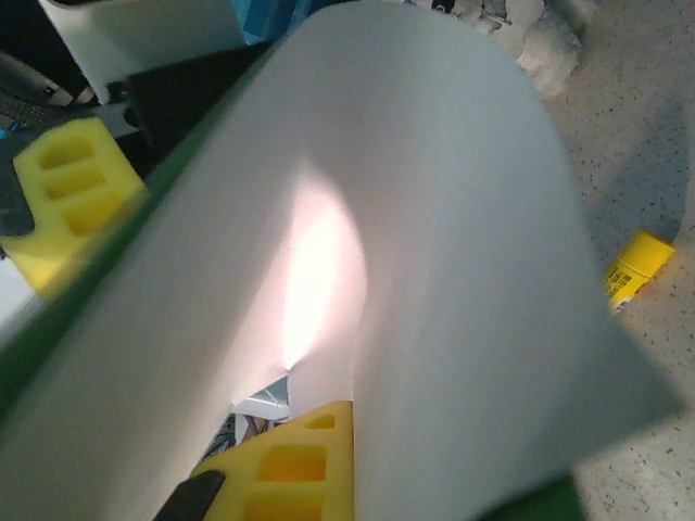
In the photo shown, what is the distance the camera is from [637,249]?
0.285 m

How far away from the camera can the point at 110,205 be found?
0.083 meters

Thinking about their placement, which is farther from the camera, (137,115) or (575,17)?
(575,17)

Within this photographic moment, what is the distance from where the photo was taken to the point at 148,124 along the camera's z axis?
0.124 metres

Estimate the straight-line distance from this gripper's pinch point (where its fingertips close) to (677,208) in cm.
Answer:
31.0

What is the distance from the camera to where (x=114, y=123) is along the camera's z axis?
128 mm

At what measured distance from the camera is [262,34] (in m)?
0.547

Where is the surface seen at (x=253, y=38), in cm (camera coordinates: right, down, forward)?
(-12.4, -29.4, 54.8)

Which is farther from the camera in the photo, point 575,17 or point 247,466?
point 575,17

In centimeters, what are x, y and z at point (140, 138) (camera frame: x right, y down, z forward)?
(-6.4, -3.9, 13.0)

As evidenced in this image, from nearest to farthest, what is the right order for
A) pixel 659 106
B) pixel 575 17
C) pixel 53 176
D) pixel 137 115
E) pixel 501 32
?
pixel 53 176
pixel 137 115
pixel 659 106
pixel 501 32
pixel 575 17

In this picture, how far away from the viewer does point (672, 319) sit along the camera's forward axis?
27.7cm

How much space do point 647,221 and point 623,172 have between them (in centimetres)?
5.0

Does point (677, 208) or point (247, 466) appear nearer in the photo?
point (247, 466)

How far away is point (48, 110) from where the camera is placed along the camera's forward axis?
0.171 meters

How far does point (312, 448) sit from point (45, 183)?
73mm

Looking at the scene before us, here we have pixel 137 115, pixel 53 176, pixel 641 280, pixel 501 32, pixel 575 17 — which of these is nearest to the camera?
pixel 53 176

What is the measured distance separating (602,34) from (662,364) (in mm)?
301

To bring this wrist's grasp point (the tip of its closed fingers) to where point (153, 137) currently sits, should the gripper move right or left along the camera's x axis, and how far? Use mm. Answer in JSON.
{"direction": "left", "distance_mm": 59}

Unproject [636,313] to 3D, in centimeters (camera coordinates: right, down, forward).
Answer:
(20.5, 3.4, 29.9)

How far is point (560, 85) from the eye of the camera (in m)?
0.408

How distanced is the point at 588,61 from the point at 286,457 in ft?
1.505

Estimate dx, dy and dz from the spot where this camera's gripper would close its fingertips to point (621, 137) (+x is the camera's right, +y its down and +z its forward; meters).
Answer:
(0.222, -0.139, 0.251)

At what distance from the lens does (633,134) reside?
335 mm

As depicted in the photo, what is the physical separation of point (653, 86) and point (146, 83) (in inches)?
14.66

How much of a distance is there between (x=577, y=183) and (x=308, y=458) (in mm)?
381

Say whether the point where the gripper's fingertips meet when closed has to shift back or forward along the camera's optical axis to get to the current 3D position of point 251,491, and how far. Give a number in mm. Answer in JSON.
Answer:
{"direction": "back", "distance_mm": 35}
